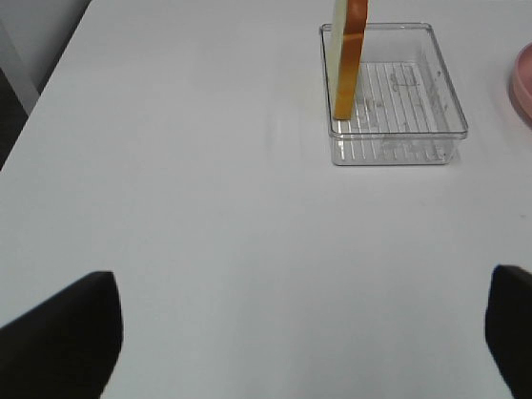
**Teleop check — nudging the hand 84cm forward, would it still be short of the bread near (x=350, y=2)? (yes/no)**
no

